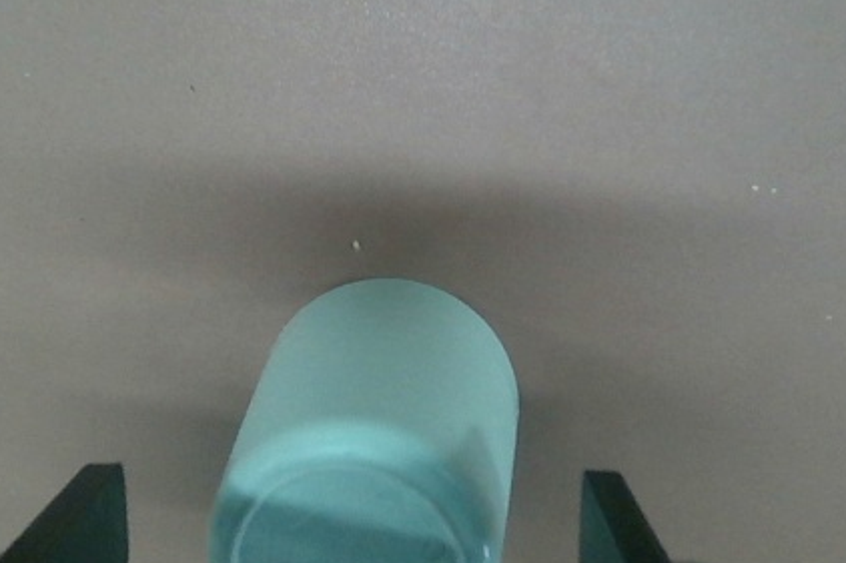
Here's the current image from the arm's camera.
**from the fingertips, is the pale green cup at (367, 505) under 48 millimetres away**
yes

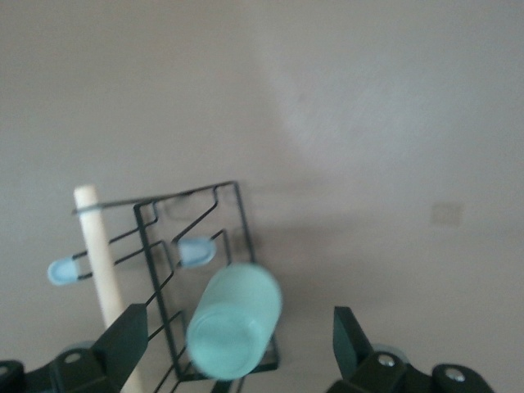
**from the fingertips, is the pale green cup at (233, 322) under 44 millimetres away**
no

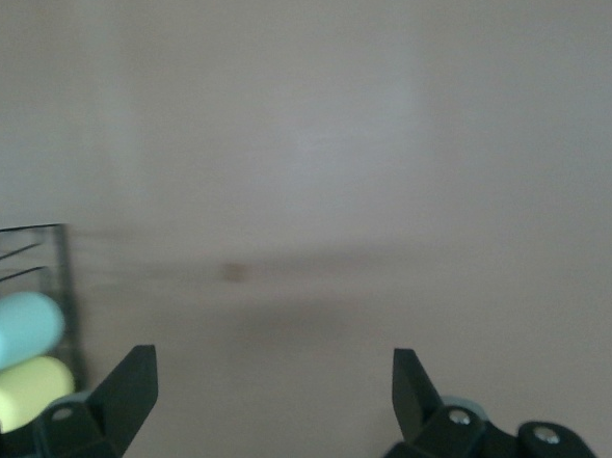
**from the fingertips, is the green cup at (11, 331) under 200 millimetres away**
no

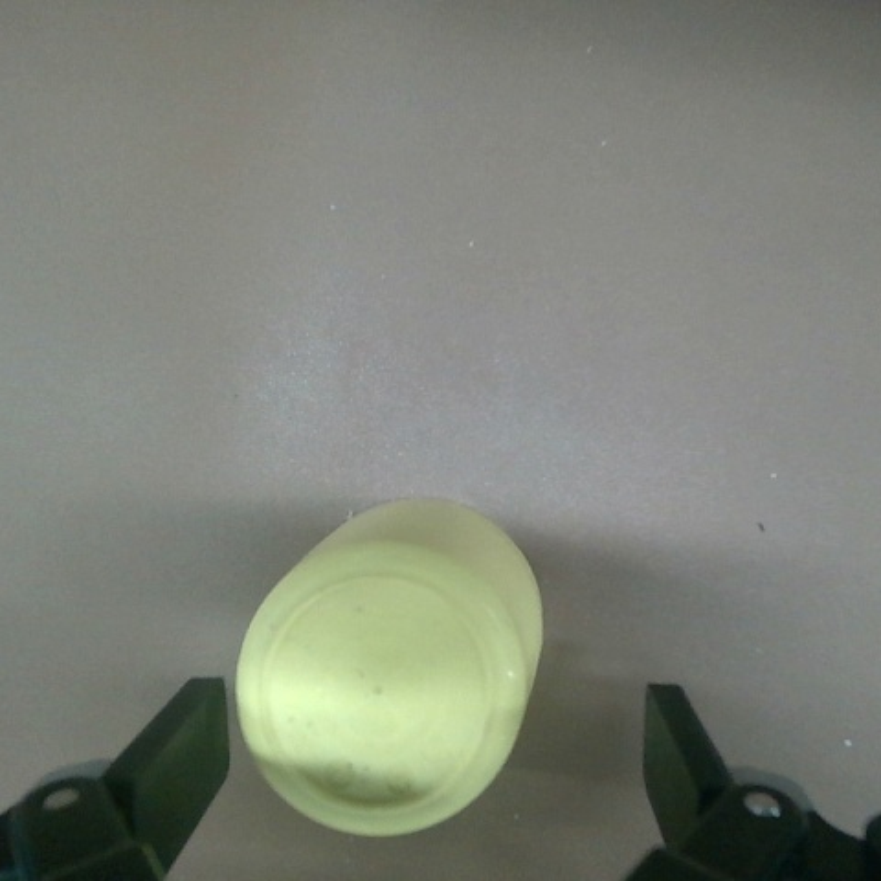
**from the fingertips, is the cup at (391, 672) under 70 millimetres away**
yes

